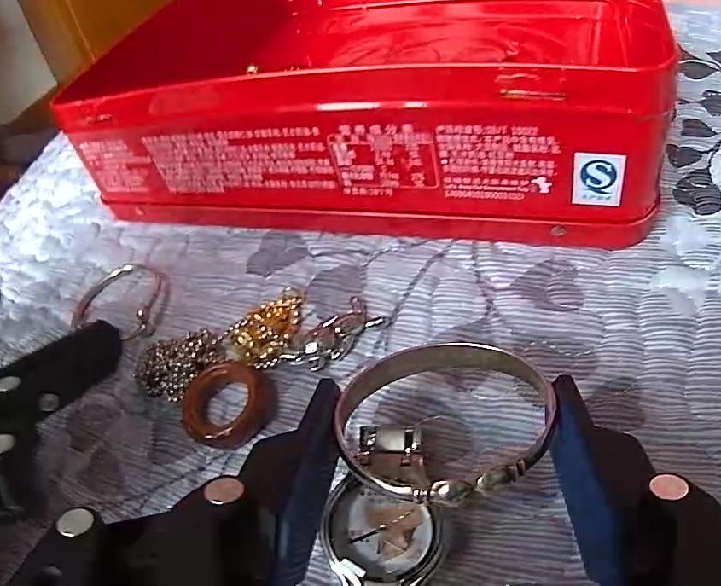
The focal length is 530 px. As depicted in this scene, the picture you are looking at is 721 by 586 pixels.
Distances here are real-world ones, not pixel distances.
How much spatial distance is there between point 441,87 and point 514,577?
0.128 metres

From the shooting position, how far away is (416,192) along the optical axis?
168 mm

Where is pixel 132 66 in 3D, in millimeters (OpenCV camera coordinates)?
(-124, -114, 239)

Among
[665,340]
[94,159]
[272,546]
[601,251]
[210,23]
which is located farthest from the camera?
[210,23]

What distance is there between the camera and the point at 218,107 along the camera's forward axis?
16.3 centimetres

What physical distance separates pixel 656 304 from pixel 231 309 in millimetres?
145

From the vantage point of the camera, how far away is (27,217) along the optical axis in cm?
27.6

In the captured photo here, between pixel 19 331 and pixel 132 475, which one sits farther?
pixel 19 331

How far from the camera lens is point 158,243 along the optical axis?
0.226m

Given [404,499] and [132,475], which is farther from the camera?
[132,475]

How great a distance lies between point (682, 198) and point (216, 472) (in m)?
0.187

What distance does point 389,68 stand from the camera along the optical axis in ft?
0.438

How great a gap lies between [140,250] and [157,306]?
0.041 m

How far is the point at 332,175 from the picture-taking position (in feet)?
0.568

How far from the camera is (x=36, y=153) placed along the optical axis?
1.378 meters

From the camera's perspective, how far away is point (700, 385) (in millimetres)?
124

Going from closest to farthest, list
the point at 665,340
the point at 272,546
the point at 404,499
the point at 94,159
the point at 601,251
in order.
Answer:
the point at 272,546 → the point at 404,499 → the point at 665,340 → the point at 601,251 → the point at 94,159

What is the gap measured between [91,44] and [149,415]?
1.525 metres

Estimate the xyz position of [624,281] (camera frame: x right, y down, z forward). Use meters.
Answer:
(0.084, -0.003, 0.153)

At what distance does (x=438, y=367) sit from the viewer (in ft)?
0.470

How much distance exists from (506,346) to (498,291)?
21 millimetres

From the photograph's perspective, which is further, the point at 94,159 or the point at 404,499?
the point at 94,159

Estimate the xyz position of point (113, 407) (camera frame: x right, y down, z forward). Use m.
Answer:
(-0.091, 0.042, 0.173)
